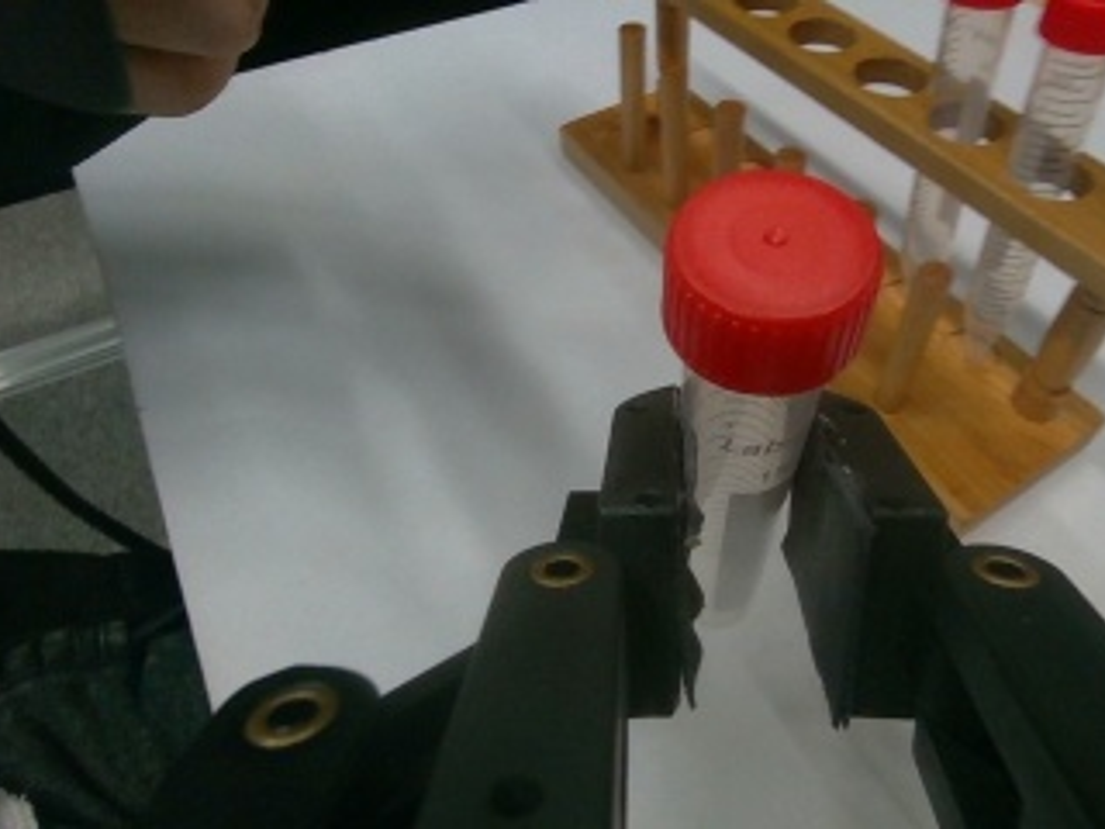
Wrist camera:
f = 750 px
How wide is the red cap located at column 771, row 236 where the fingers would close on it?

1.8 cm

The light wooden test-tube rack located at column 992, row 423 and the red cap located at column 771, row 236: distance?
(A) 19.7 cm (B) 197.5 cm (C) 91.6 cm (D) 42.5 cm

(A)

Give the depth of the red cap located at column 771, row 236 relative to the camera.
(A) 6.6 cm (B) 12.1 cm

(A)

